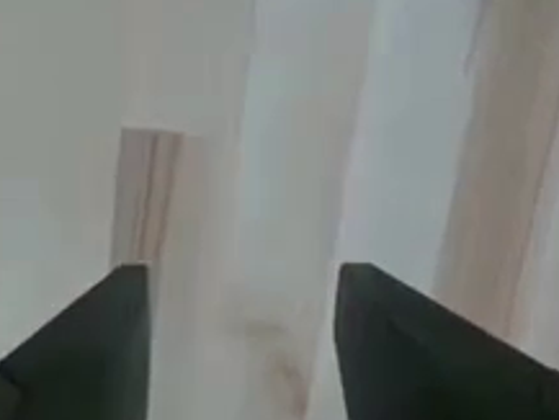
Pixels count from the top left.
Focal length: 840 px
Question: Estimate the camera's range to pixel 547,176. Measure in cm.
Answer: 34.7cm

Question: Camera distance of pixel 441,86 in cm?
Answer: 32.4cm

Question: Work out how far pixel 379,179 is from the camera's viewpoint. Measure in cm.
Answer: 33.2cm

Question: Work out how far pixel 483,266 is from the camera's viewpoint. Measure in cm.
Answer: 35.6cm

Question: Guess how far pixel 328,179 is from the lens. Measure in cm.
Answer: 32.8cm

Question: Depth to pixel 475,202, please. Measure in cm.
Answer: 34.5cm

